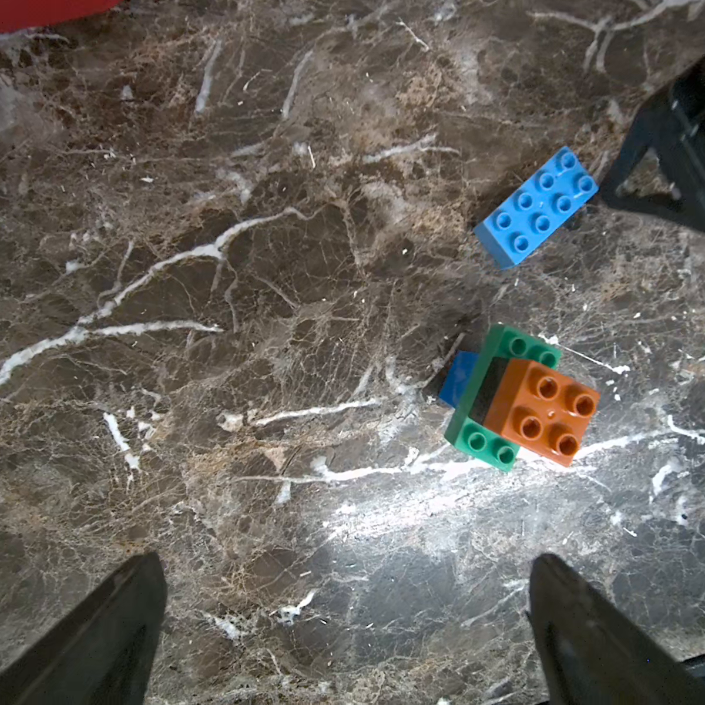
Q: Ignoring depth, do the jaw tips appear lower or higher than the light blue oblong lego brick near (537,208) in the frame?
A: lower
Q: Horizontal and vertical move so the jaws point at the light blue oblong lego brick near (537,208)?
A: 11.4 centimeters to the right / 5.4 centimeters up
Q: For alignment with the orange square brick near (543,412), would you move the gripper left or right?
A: right
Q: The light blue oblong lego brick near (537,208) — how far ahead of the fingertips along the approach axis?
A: approx. 17.8 centimeters
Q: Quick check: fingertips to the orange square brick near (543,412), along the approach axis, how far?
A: approx. 7.0 centimeters
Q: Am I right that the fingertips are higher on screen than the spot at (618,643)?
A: yes
